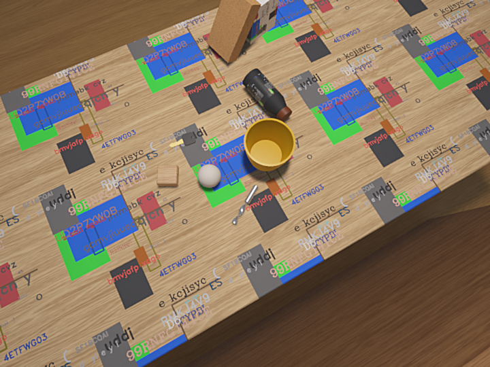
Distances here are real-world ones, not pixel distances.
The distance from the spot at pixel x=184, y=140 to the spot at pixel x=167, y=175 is 3.3 in.
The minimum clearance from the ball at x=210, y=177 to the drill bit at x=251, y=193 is 2.3 in.
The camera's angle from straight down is 15°.
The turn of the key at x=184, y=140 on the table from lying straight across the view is 23°.
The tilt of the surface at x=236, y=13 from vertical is 31°.
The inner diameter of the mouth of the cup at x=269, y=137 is 3.3 in.
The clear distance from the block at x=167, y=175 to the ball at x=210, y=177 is 1.5 in.
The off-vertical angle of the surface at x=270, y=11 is 0°.
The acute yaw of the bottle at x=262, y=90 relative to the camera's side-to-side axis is 52°.
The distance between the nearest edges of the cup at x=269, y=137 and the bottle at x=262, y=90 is 1.2 in.
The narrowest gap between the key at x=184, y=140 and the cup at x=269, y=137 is 4.1 in.
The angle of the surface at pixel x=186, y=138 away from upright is 89°.
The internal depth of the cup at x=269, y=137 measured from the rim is 2.5 in.
